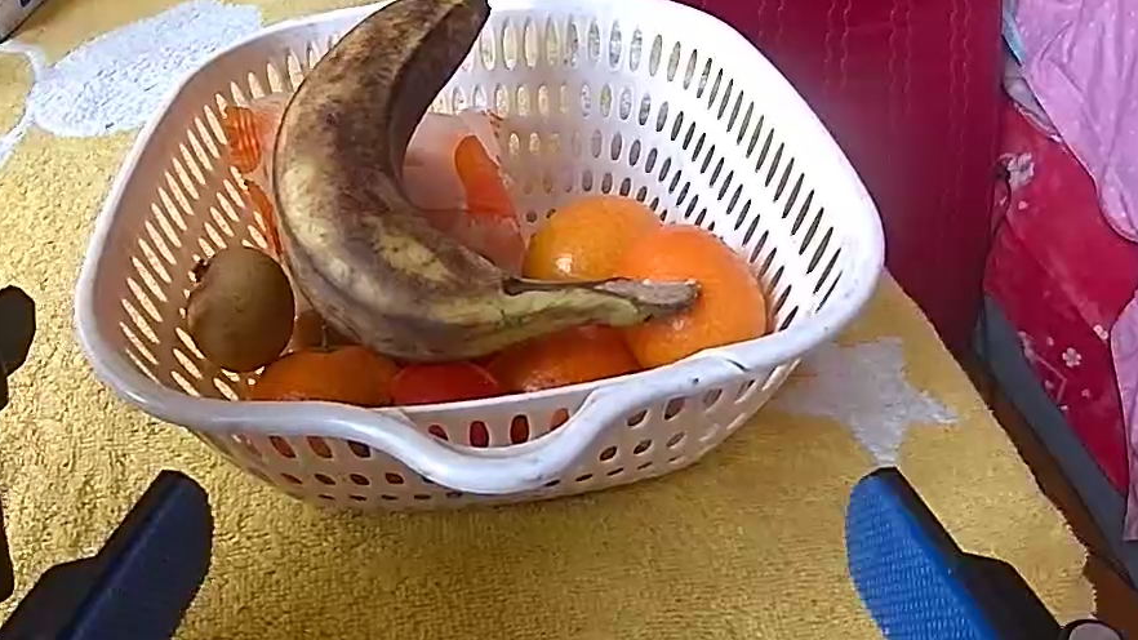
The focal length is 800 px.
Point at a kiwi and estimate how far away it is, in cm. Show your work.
Position in the image: (240, 311)
Endpoints: (222, 367), (262, 251)
Span in pixels = √((262 − 222)² + (367 − 251)²) = 123 px
Real span ≈ 2.8 cm
Depth = focal length × real span ÷ span in pixels = 800 × 2.8 ÷ 123 = 18.2 cm
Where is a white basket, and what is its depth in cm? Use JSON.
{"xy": [634, 96], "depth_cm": 25.1}
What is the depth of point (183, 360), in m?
0.166
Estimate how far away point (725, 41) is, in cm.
22.0
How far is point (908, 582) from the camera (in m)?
0.089
